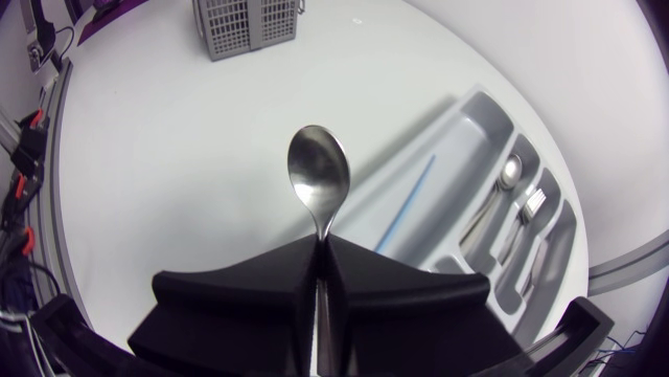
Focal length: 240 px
When you look at this picture and think about how far things are from the camera, which would you say is nearer, the steel spoon at column 316, row 181 or point column 135, row 154? Answer in JSON.

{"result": "steel spoon at column 316, row 181"}

how far away is the organizer at column 476, row 126 from the blue stick at column 409, row 201
Use cm. Answer in JSON.

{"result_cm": 19.2}

I'd like the distance from the camera to the blue stick at column 409, row 201. Use cm. Answer in JSON.

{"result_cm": 24.1}

From this vantage point, how far off is the organizer at column 476, row 126 in cm? Answer in JSON.

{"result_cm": 31.1}

what's the real distance point column 241, row 15 to the steel spoon at column 316, row 181
Use cm. Answer in JSON.

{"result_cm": 29.7}

